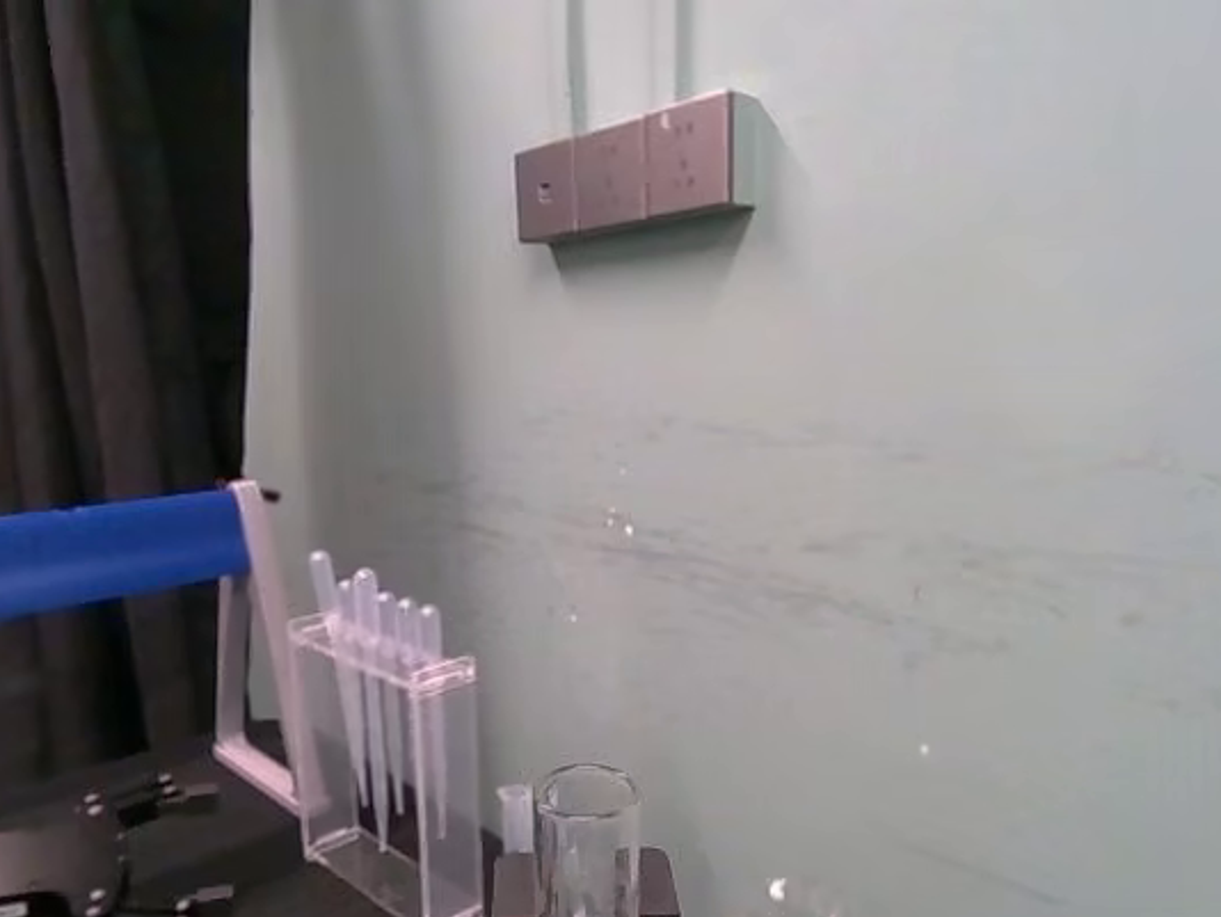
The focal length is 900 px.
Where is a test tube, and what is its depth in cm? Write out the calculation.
Position in the image: (588, 801)
Edges: (541, 914), (637, 913)
Size in the image = sqrt((637 - 541)**2 + (914 - 913)**2) = 96 px
Real size ~ 1.6 cm
Depth = focal length * real size / size in the image = 900 * 1.6 / 96 = 15.0 cm
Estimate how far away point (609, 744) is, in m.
0.99
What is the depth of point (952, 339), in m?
0.65
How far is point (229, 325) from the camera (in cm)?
120.5
